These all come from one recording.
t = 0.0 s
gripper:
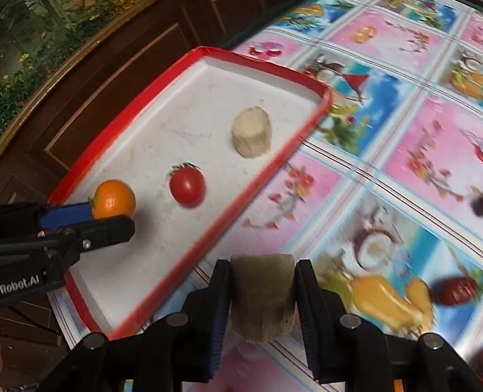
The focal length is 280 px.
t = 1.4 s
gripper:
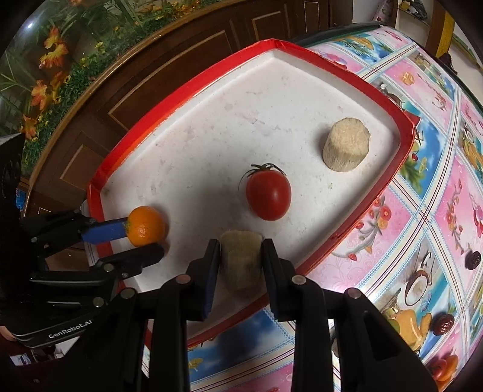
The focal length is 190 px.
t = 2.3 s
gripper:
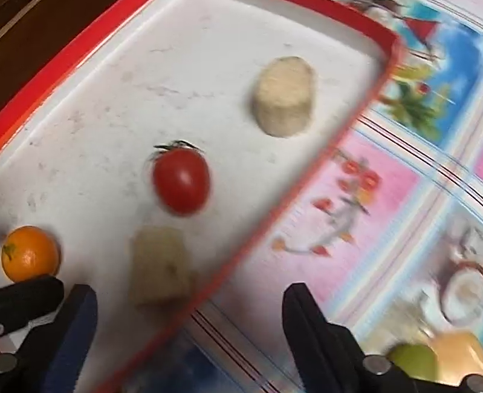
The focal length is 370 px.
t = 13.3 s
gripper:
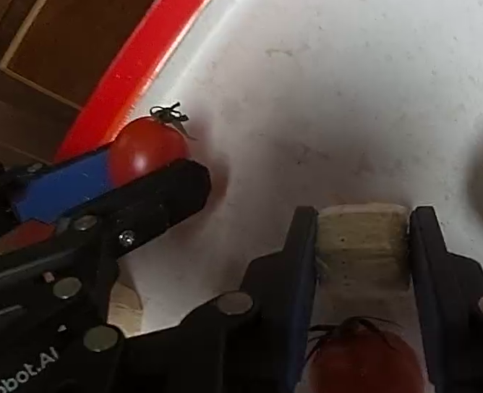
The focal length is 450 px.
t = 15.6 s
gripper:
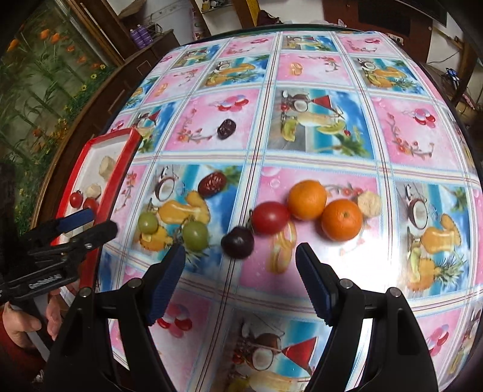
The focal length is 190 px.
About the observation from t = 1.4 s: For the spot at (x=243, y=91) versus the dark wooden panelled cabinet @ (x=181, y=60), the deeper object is the dark wooden panelled cabinet @ (x=181, y=60).
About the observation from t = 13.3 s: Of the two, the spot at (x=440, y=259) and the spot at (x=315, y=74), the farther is the spot at (x=315, y=74).
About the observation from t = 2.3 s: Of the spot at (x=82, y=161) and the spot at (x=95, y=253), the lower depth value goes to the spot at (x=95, y=253).
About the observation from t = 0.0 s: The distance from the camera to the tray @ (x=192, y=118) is 295 mm.
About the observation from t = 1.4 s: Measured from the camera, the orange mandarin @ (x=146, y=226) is 124 mm away.
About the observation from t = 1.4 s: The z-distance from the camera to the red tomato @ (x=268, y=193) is 114 mm.
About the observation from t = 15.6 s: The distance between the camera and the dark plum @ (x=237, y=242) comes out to 146 mm.
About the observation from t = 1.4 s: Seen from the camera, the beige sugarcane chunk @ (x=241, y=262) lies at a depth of 103 mm.
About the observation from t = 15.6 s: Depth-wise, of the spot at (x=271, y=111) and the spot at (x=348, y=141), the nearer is the spot at (x=348, y=141).
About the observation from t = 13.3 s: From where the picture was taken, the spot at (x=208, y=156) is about 176 mm away.
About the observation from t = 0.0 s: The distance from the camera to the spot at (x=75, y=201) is 296 mm.
